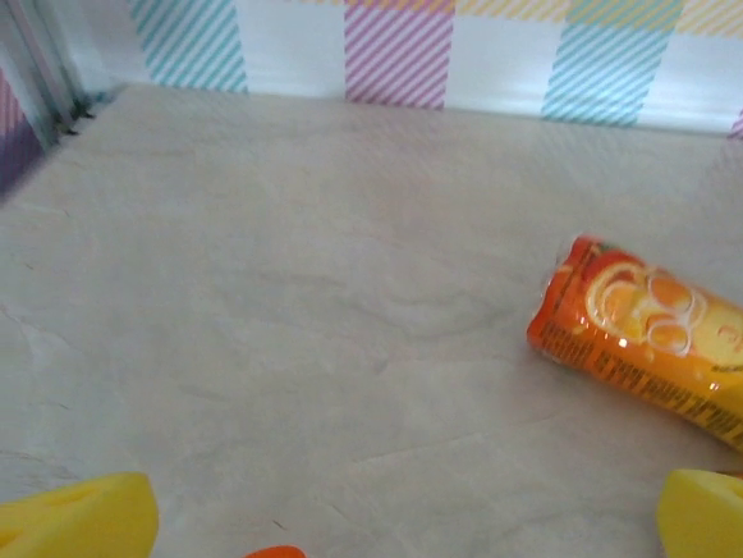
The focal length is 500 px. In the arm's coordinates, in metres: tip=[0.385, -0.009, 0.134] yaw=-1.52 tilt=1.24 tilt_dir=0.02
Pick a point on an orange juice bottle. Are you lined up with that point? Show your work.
Orange juice bottle: at (615, 319)
Spot straight below the gripper: below the picture
Gap right in the picture ≈ 0.097 m
Gap up in the picture ≈ 0.109 m
Picture right, in the arm's axes = (cos(yaw), sin(yaw)) = (cos(-1.52), sin(-1.52)) = (0.051, -0.999)
Picture up, in the arm's axes = (-sin(yaw), cos(yaw)) = (0.999, 0.051)
Move = gap right · picture right + gap up · picture up = 0.097 · (0.051, -0.999) + 0.109 · (0.999, 0.051) = (0.114, -0.091) m
Goal = tip + move = (0.385, -0.009) + (0.114, -0.091) = (0.499, -0.100) m
Length of the move = √(0.114² + (-0.091)²) = 0.146 m
Lined up (within 0.02 m)? 0.146 ≥ 0.02, so no
